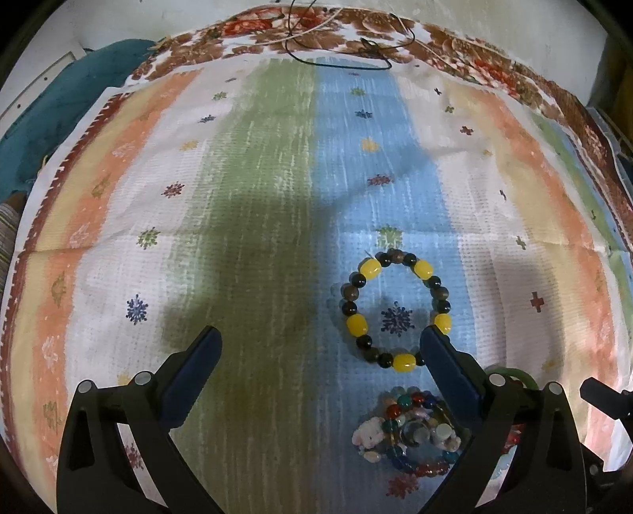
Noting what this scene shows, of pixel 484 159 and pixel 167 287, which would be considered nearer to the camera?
pixel 167 287

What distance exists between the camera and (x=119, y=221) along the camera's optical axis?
6.91 inches

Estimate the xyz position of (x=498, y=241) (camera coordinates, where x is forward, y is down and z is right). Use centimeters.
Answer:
(17.2, -1.4, 16.1)

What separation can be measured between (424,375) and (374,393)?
0.034 m

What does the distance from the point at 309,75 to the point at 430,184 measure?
26.2 cm

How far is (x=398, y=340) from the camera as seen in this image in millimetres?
142

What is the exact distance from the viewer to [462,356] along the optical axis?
77 mm

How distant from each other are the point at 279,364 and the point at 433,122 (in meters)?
0.311

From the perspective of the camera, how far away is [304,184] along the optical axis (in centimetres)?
19.5

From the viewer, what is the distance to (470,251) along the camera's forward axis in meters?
0.167

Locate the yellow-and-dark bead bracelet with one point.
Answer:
[396, 308]

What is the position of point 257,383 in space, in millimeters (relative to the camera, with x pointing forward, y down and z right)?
(127, 75, -35)

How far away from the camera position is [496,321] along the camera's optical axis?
14.2cm

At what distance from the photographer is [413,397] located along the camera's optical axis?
0.123 metres

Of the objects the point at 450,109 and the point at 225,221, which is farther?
the point at 450,109

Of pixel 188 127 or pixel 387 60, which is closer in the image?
pixel 188 127

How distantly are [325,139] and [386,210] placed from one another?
0.331 feet

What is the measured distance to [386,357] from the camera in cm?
13.5
